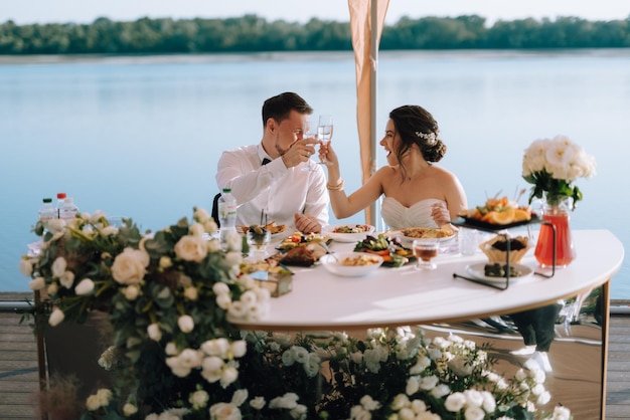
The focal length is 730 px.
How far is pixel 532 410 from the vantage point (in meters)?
2.47

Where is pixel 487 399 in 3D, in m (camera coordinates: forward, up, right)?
(2.21, -0.58, 0.52)

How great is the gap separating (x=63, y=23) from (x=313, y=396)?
6800mm

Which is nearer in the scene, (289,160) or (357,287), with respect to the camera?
(357,287)

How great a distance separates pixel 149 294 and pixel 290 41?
17.1 ft

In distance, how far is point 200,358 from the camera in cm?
189

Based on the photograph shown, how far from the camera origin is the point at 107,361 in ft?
8.21

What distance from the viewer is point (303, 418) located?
7.53 ft

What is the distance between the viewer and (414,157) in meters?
3.50

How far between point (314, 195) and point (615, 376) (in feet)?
5.59

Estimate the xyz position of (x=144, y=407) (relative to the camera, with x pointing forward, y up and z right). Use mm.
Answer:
(2293, -623, -537)

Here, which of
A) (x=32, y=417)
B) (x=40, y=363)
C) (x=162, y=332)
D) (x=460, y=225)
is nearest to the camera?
(x=162, y=332)

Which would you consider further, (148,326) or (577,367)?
(577,367)

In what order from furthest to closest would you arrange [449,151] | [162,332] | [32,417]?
[449,151], [32,417], [162,332]

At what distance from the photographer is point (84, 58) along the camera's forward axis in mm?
9023

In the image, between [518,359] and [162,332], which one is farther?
[518,359]

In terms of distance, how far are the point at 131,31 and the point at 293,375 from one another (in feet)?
21.4

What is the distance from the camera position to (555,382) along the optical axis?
2568 mm

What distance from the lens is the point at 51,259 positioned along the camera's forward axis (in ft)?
6.87

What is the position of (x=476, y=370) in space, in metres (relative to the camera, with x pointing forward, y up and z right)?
(2.47, -0.55, 0.55)

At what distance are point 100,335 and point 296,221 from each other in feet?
2.93

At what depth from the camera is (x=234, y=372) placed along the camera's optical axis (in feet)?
6.37

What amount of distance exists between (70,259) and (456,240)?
51.9 inches
